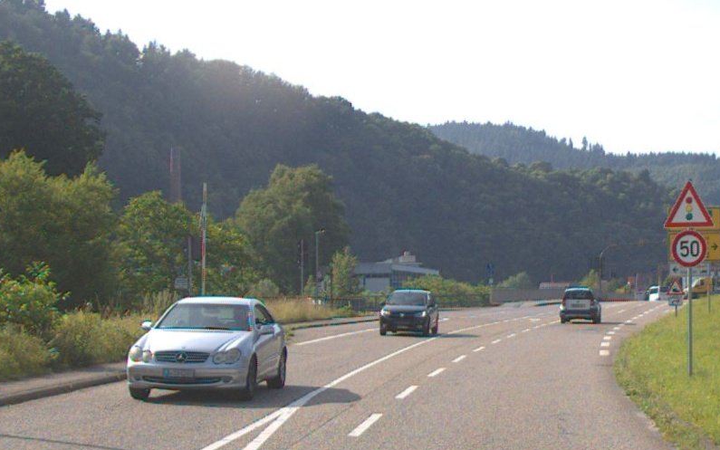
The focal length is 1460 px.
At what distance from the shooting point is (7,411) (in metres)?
17.1

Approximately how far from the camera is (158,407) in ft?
58.7

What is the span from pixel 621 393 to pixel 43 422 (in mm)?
9098

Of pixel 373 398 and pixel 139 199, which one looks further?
pixel 139 199

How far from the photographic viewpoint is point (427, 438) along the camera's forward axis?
14.5 metres

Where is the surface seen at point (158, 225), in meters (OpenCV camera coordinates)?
(-10.67, 0.04, 79.69)

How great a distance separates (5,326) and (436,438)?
41.2 ft

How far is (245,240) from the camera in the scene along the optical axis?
78.6 meters

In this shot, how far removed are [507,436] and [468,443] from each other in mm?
680

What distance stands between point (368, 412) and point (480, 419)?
4.58 feet

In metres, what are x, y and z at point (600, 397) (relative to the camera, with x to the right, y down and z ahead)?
(3.41, 2.34, 20.53)

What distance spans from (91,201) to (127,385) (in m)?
41.8

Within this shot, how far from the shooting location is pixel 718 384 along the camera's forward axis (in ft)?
65.0

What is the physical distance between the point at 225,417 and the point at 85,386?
5.41 m

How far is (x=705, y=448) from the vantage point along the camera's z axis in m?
13.4

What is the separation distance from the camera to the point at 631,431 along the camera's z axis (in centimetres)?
1533

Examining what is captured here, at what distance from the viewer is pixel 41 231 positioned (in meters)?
62.2

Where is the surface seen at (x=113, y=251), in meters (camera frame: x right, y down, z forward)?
(-10.64, 1.12, 64.91)

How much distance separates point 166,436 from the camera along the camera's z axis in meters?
14.3
